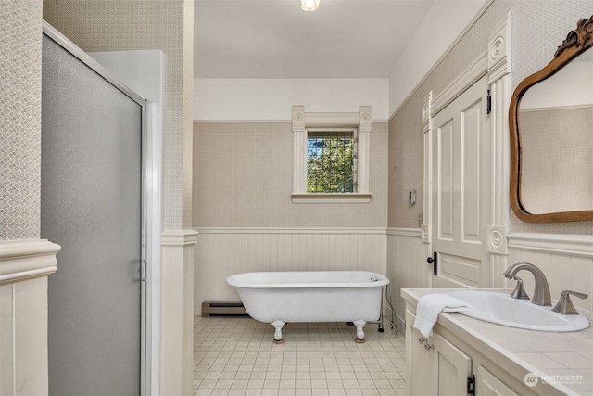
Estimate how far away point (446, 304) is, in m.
1.091
